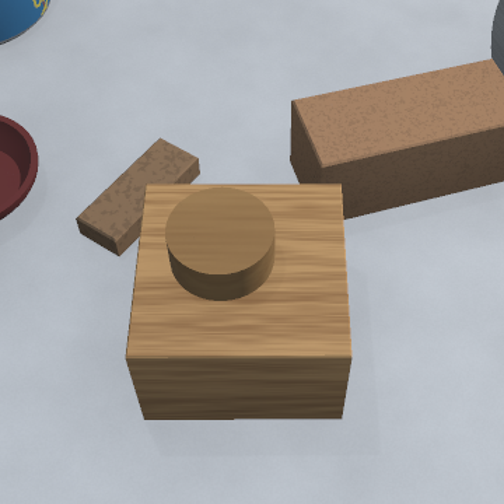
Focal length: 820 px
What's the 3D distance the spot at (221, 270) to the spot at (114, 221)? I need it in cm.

9cm.

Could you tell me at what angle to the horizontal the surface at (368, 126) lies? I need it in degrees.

0°.

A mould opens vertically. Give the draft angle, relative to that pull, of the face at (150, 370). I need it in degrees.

0°.

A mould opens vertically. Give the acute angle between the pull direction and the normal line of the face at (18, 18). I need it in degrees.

90°.

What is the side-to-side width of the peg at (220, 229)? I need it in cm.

3cm.

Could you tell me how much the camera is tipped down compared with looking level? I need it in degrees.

55°.

